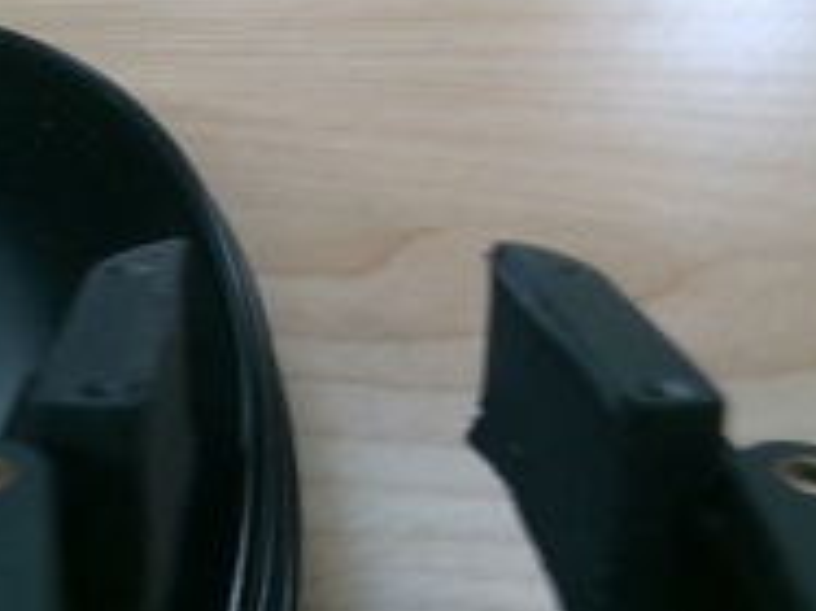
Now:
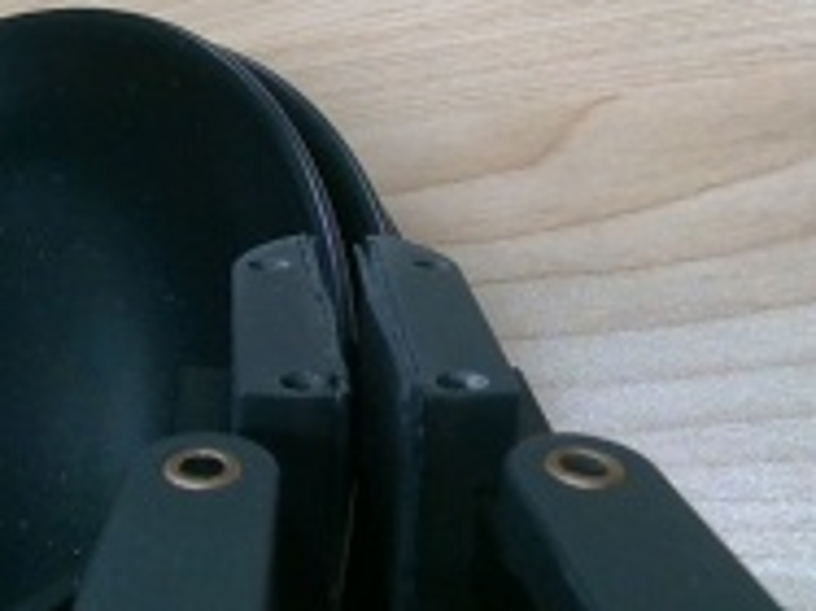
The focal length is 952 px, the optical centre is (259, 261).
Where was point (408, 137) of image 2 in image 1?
[248, 223]
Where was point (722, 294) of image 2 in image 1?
hidden
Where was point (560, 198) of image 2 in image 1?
[378, 312]
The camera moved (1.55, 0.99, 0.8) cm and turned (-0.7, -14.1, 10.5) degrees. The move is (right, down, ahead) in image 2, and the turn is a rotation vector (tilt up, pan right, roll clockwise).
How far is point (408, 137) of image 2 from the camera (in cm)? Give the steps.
In image 1: (248, 223)
Lens distortion: small
With the camera's turn undone = (248, 223) rotated by (0.7, 14.1, -10.5) degrees = (477, 191)
Parallax in x = 477 - 408 = 69 px
Pixels from centre = 477 - 259 = 218 px
Depth = (focal length · move right - pixels from centre · move ahead) / parallax = (952 · 1.55 - 218 · 0.8) / 69 = (1475.6 - 174.4) / 69 = 1301.2 / 69 = 18.9 cm
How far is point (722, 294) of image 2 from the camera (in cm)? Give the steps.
In image 1: hidden, so can't triangulate
Depth by eye ≈ 13.9 cm
